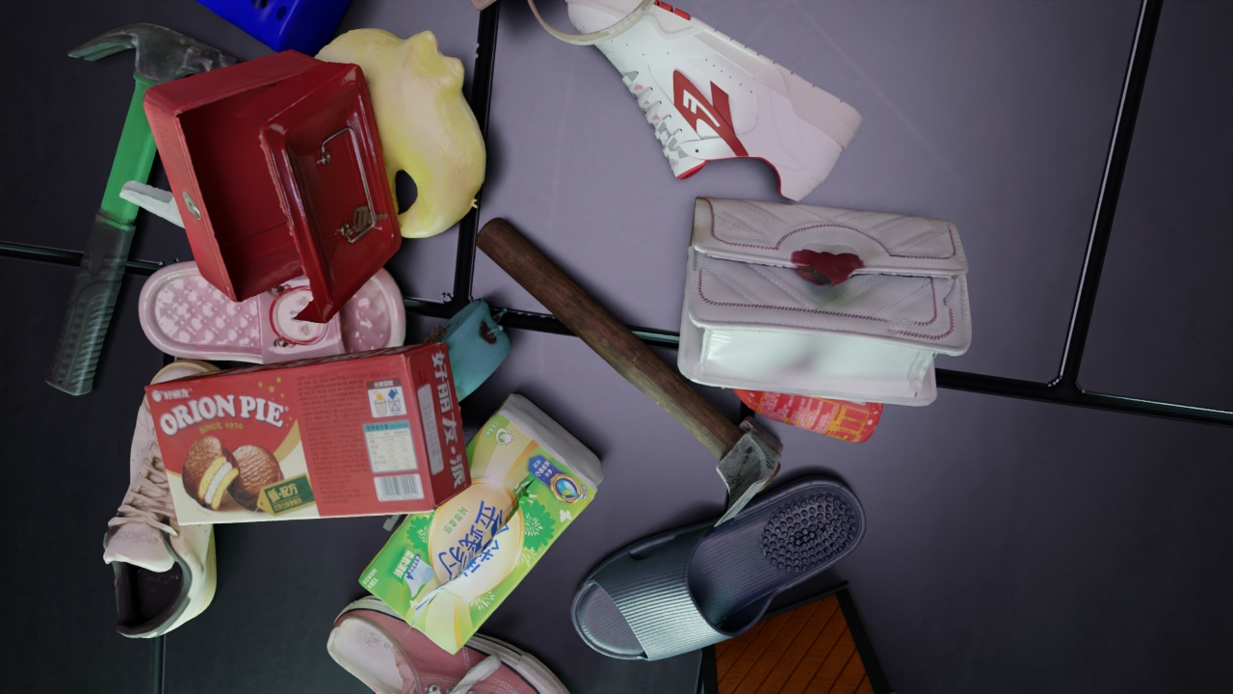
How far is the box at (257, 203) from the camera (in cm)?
64.3
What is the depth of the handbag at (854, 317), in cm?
65.3
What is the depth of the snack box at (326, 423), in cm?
66.1
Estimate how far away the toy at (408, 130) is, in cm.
68.6
